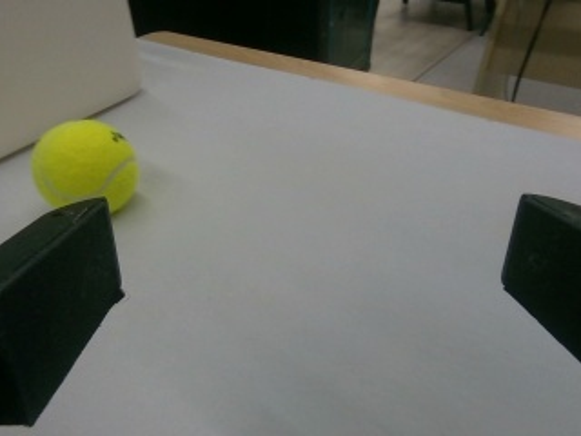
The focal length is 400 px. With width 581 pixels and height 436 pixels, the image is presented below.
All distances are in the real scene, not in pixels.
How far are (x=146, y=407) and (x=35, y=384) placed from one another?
0.427 ft

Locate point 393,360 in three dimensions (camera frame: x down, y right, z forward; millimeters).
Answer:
(69, 49, 191)

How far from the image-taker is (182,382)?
0.607 feet

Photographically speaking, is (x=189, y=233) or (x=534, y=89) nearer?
(x=189, y=233)

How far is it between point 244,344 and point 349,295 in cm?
6.4

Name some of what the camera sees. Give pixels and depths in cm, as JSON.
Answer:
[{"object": "ball", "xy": [84, 164], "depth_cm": 24.0}]

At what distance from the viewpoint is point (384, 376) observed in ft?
0.61

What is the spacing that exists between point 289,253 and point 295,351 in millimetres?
69

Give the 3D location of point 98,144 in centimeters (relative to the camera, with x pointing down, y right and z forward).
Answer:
(-4.7, -12.2, 24.8)

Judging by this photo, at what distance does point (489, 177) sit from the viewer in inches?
12.05

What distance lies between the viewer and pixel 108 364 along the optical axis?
0.632ft

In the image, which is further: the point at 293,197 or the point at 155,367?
the point at 293,197

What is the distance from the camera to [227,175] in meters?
0.32

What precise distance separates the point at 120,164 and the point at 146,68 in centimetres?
31.5

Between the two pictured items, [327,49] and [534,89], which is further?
[534,89]

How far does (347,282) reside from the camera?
0.754ft

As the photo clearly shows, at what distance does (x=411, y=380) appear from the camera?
0.18 metres

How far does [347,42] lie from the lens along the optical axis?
1.89 metres
